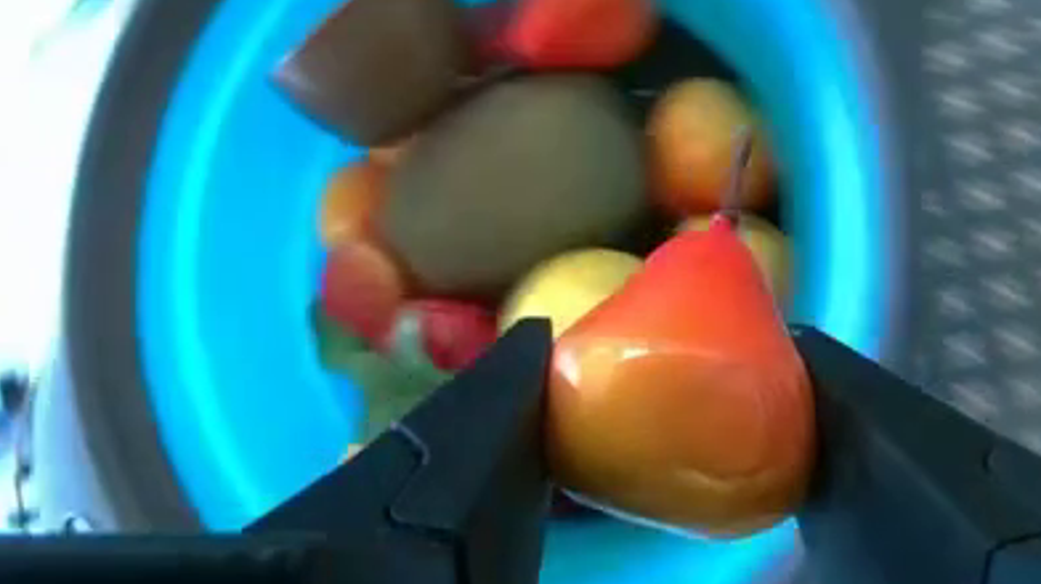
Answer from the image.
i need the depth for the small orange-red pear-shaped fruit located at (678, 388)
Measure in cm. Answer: around 7.8 centimeters
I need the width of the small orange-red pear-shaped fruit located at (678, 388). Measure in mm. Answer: around 27 millimeters
